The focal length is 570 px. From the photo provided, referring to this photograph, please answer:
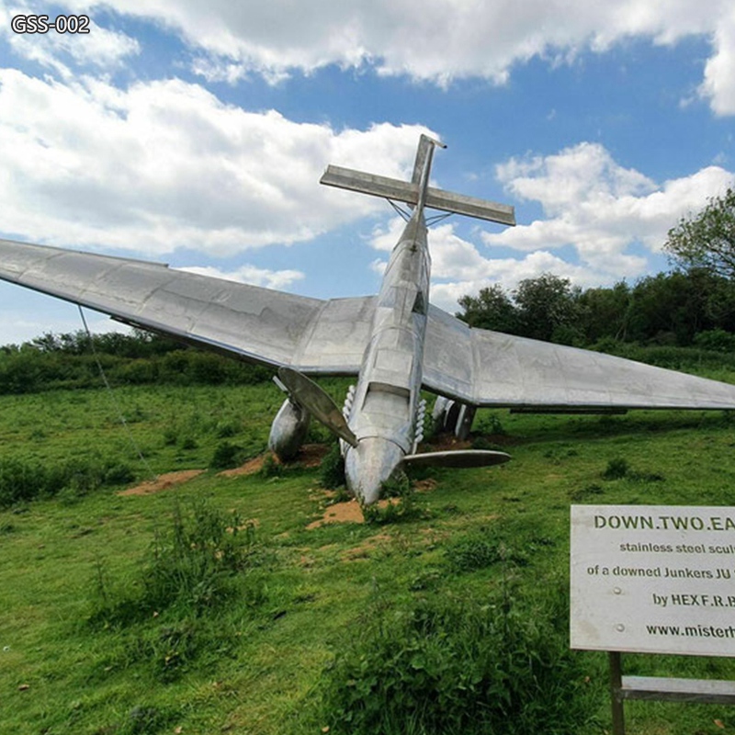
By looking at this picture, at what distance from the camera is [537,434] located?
54.3 ft

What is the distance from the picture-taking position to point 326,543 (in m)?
7.68

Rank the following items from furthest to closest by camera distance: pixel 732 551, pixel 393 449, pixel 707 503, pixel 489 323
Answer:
1. pixel 489 323
2. pixel 393 449
3. pixel 707 503
4. pixel 732 551

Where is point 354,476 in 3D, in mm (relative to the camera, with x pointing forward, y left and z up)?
(9695, 227, -1854)

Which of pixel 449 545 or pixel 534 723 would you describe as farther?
pixel 449 545

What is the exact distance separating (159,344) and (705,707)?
54.4m

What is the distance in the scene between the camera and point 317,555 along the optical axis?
23.5ft

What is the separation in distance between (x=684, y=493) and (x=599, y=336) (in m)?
45.7

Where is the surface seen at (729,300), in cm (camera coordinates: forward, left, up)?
(3794, -2409, 444)

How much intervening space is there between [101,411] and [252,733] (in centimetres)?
2795

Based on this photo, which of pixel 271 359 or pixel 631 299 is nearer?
pixel 271 359

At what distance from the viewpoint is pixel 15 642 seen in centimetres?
544

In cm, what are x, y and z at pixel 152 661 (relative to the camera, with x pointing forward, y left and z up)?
(467, 177, -241)

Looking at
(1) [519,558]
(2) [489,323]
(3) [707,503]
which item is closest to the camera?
(1) [519,558]

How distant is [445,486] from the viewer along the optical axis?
35.0 ft

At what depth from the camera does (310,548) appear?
750cm

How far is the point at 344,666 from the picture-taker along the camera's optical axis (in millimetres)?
3773

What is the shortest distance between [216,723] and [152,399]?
1209 inches

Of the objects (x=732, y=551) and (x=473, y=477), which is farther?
(x=473, y=477)

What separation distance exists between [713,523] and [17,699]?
5.13m

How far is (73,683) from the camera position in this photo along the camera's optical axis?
4555 millimetres

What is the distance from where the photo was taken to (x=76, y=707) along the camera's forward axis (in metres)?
4.20

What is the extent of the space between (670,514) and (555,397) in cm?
1112
